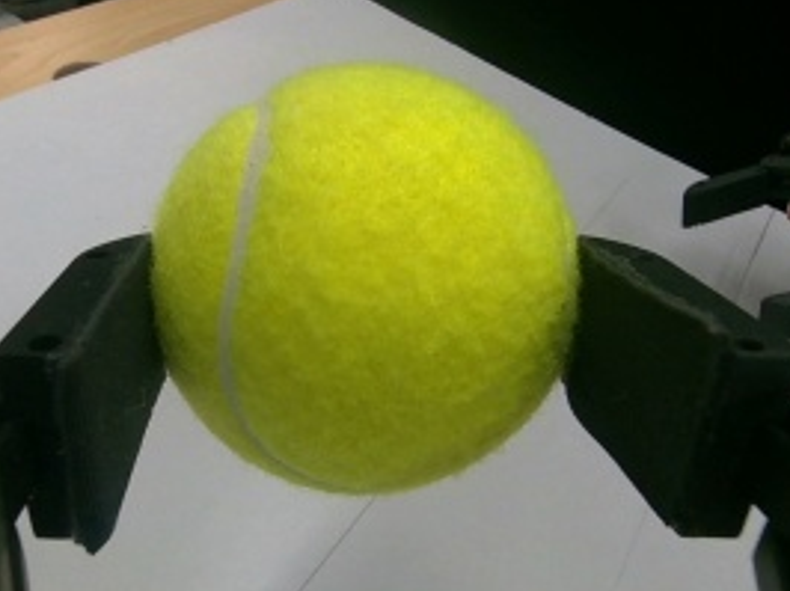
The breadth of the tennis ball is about 6.4cm.
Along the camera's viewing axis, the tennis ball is 8.3cm out.
